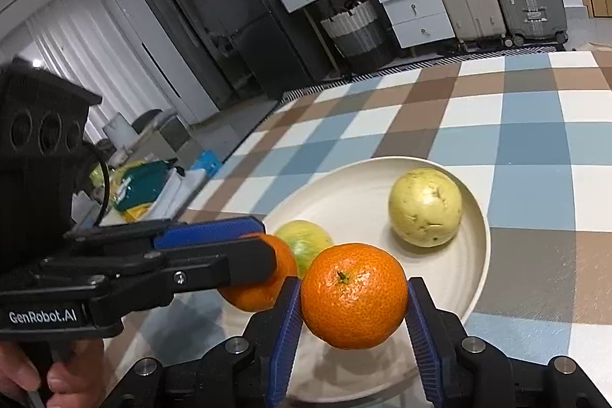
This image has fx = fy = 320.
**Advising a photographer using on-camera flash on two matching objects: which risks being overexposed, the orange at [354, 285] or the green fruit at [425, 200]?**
the orange

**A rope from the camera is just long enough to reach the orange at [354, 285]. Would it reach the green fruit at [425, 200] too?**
no

